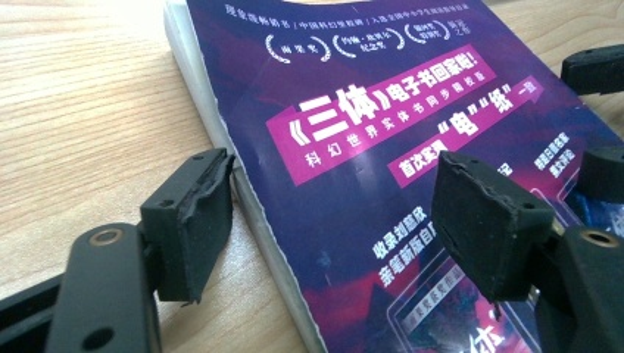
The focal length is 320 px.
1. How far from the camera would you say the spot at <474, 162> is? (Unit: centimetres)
8.9cm
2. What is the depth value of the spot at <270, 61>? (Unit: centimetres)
12.1cm
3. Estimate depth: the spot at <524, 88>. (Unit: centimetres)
16.2cm
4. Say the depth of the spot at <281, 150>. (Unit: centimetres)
10.5cm
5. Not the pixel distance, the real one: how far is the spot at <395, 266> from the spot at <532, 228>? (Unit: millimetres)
42mm
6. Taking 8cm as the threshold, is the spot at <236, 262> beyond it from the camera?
yes
